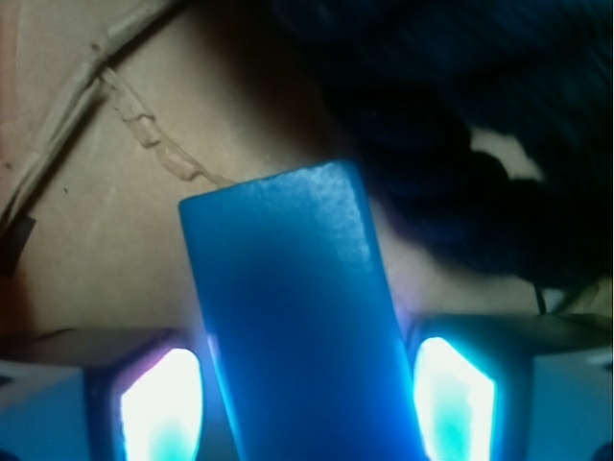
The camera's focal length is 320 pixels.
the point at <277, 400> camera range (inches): 3
